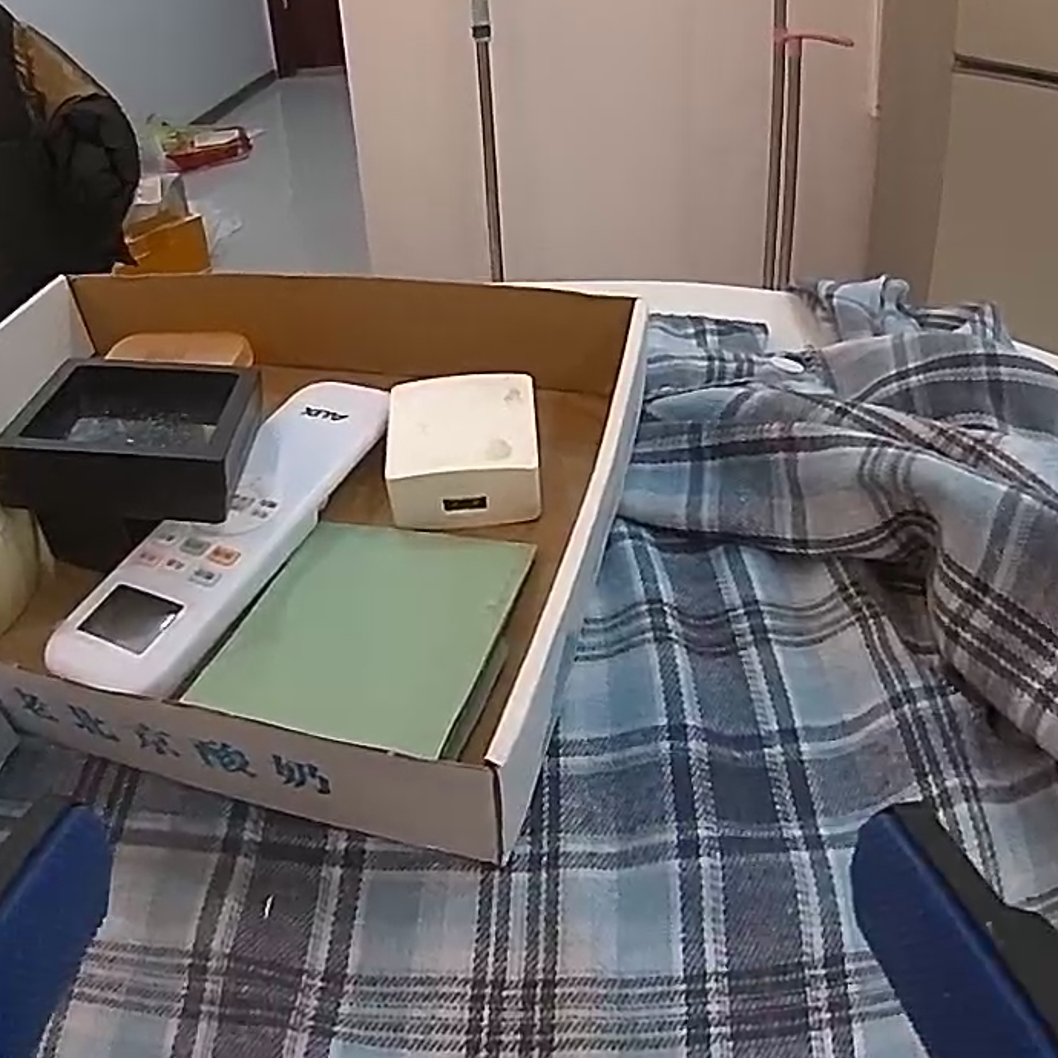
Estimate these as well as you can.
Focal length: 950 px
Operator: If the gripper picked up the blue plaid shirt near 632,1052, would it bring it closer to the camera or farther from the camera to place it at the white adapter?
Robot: farther
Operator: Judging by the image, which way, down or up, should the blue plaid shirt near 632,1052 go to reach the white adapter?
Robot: up
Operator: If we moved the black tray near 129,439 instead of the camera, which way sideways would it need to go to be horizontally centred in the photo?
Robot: right
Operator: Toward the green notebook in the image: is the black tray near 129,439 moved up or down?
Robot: down
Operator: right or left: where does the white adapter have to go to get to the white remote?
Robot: left
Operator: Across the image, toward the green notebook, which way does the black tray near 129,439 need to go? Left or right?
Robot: right
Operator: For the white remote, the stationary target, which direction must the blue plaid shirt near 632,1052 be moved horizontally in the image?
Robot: left
